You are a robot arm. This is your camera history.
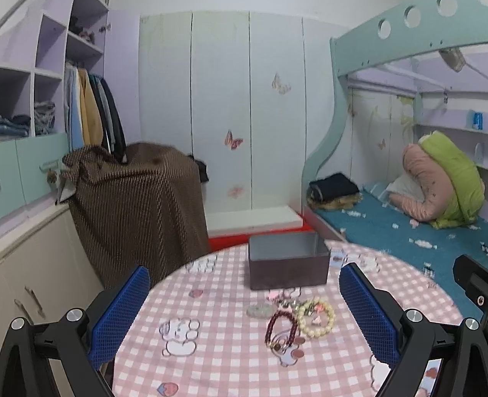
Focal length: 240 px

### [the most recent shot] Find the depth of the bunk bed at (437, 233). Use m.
1.042 m from the camera.

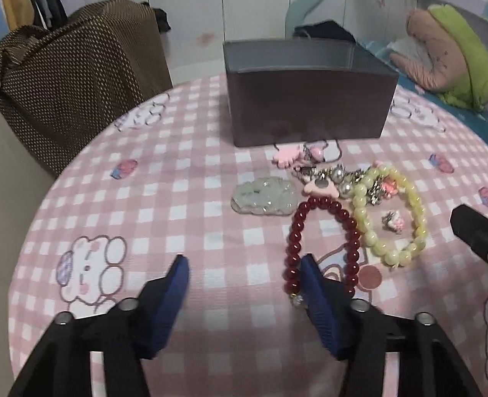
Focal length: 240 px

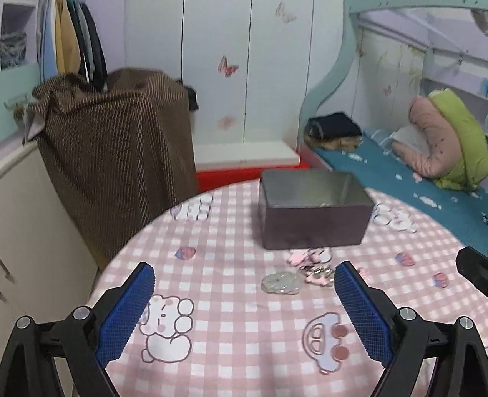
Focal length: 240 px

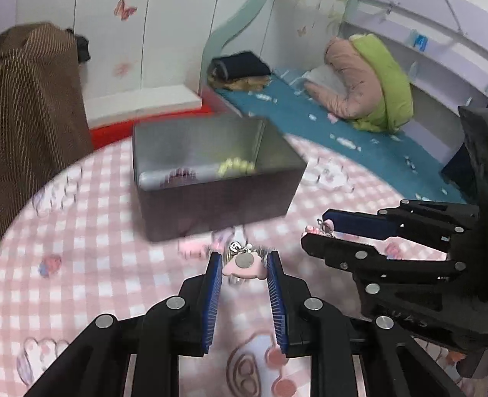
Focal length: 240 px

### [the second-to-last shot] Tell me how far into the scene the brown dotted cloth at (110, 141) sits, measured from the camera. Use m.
0.661 m or so.

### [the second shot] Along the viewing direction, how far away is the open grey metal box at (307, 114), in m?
0.176 m.

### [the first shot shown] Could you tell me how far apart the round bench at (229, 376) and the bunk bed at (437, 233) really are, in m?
My estimate is 1.404 m.

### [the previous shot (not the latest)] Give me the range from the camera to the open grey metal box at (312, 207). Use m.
Depth: 0.265 m.

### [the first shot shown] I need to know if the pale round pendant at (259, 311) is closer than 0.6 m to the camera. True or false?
true

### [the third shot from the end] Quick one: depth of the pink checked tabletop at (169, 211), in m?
0.159 m from the camera.

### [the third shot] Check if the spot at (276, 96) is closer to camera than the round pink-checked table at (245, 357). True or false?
false

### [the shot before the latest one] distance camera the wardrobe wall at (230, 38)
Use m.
Its depth is about 1.189 m.

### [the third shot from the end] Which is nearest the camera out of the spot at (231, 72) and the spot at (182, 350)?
The spot at (182, 350) is the nearer one.

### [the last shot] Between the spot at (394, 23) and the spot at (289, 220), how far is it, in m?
Looks like 1.936 m.

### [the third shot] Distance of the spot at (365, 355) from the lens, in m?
Roughly 0.171 m from the viewpoint.

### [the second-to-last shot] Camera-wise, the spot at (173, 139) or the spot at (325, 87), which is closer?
The spot at (173, 139), it seems.

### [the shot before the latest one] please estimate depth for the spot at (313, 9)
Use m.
Around 1.125 m.

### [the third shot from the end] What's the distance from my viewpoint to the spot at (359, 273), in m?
Approximately 0.123 m.

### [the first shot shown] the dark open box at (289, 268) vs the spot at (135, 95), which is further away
The spot at (135, 95), by depth.

